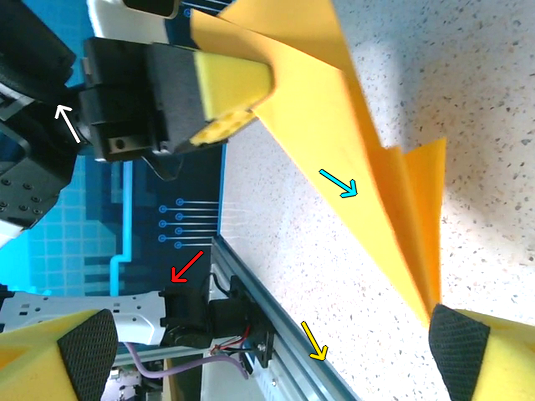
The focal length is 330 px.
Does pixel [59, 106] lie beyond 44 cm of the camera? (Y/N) N
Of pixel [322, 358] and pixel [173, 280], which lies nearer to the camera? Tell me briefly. Looks like pixel [322, 358].
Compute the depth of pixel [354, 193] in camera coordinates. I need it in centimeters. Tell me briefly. Maybe 16 cm.
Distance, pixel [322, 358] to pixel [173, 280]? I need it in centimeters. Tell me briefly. They're about 57 cm apart.
